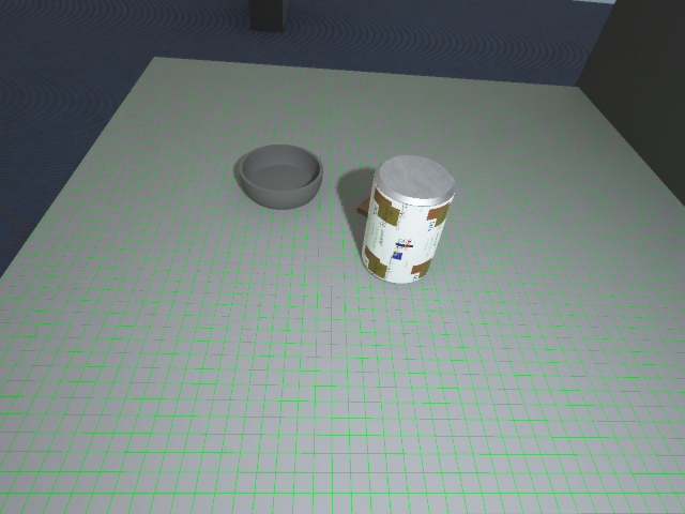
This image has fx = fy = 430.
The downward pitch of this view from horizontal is 46 degrees.
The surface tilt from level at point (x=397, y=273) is 90 degrees.
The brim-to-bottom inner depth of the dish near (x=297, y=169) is 1.0 inches.
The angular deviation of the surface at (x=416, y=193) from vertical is 89 degrees.
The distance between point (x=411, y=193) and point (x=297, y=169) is 9.1 inches.
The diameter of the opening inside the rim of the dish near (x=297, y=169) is 3.6 inches.
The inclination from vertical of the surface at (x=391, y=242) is 0 degrees.
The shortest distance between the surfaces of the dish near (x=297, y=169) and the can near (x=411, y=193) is 3.5 inches.
